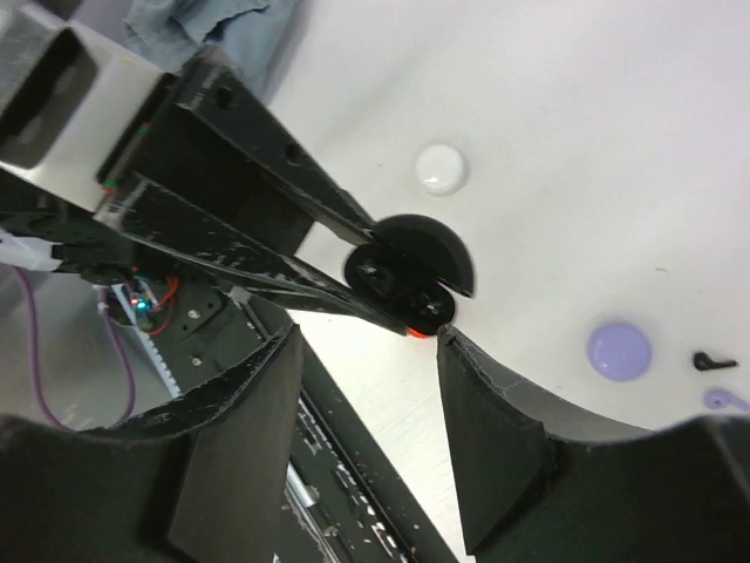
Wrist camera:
If something struck the black earbud seen at [703, 361] on its left as seen in the photo, would the black earbud seen at [703, 361] move toward the edge or the middle of the frame? The edge.
Which way should the camera pan to bring the lavender earbud seen at [725, 400] to the middle of the frame: right or left? Right.
Sliding the black earbud seen at [703, 361] straight sideways out of the frame, which way is the longer trip, left or right? Left.
